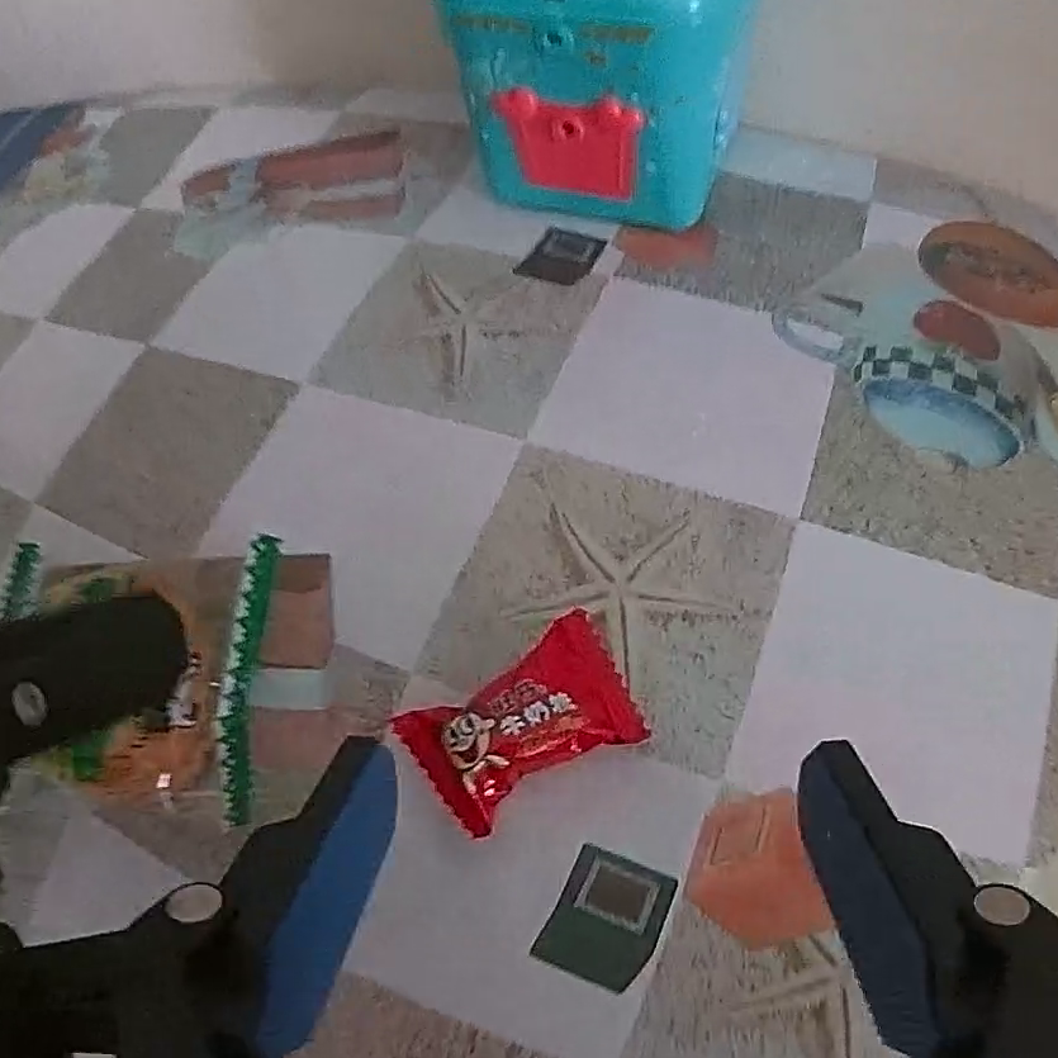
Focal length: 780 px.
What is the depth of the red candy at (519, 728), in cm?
14.5
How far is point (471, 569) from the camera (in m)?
0.172
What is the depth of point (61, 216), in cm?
25.9
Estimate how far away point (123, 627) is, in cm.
10.2
